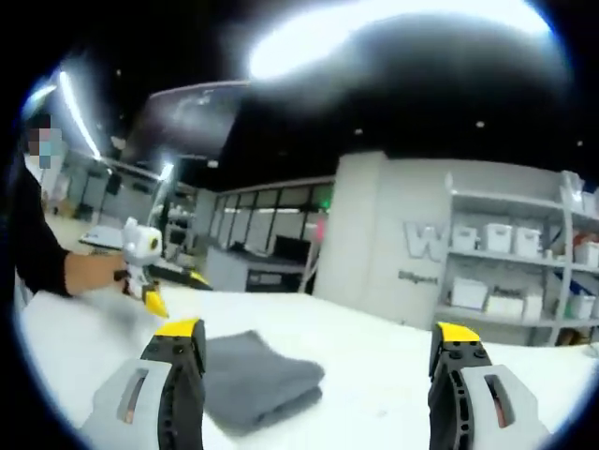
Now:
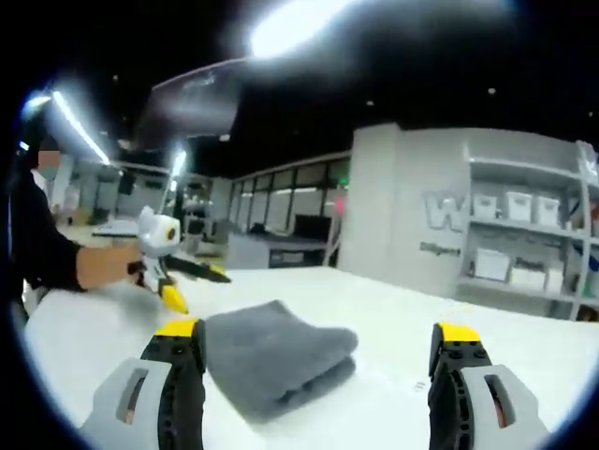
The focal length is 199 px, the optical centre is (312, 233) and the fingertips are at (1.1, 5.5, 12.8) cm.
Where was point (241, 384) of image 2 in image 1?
[220, 402]
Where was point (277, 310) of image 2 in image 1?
[253, 340]
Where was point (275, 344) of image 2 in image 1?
[250, 371]
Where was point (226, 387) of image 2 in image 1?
[207, 404]
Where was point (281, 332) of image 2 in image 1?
[255, 361]
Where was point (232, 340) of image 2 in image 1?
[212, 365]
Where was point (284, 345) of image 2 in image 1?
[259, 373]
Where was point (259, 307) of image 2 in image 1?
[236, 335]
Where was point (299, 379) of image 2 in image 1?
[271, 402]
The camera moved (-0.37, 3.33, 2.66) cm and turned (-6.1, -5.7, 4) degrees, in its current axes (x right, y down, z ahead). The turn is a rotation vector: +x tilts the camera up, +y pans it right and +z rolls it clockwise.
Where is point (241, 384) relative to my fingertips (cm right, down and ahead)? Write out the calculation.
Same point in image 1: (220, 402)
Lens distortion: too large to triangulate
Depth ≈ 15.1 cm
Right of the camera ≈ -7.3 cm
Down from the camera ≈ 15.4 cm
Offset = (right, down, depth) - fingertips = (-7.3, 15.4, 15.1) - (1.1, 5.5, 12.8) = (-8.4, 9.9, 2.3) cm
Between the fingers? no
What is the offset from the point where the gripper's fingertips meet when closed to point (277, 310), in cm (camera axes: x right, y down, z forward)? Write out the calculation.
Same point in image 1: (253, 340)
Lens distortion: too large to triangulate
Depth ≈ 32.7 cm
Right of the camera ≈ -6.1 cm
Down from the camera ≈ 13.5 cm
Offset = (right, down, depth) - fingertips = (-6.1, 13.5, 32.7) - (1.1, 5.5, 12.8) = (-7.2, 8.0, 19.9) cm
Between the fingers? no
